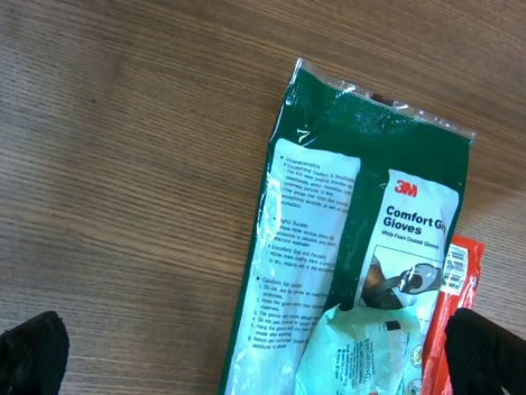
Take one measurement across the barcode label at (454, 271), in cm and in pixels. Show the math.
Real size ~ 3.1 cm
Edge pixels: (451, 293), (459, 247)
Size in pixels = sqrt((459 - 451)**2 + (293 - 247)**2) = 47 px
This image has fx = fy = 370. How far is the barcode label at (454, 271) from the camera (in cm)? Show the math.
Distance = focal length * real size / size in pixels = 370 * 3.1 / 47 = 24.4 cm
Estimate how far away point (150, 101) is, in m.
0.194
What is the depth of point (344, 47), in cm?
22.3
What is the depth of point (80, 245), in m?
0.186
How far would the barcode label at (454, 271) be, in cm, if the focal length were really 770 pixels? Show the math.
Distance = focal length * real size / size in pixels = 770 * 3.1 / 47 = 50.8 cm
